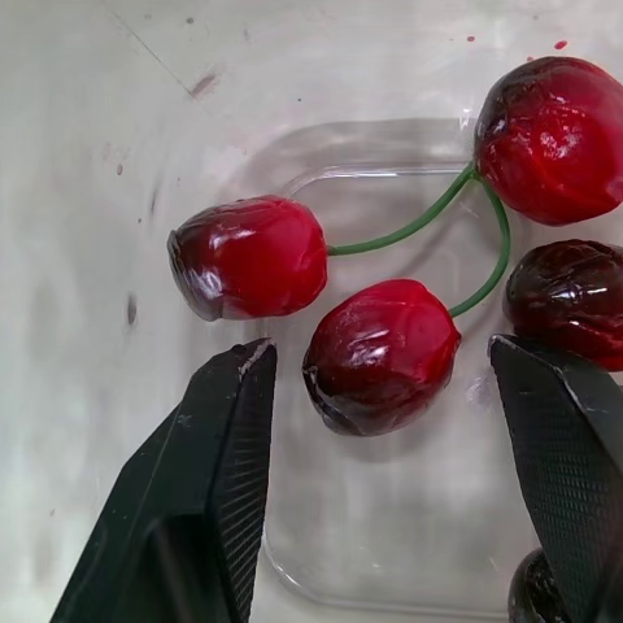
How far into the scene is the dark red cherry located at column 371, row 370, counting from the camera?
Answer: 88 mm.
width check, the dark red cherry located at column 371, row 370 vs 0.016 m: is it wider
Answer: Yes.
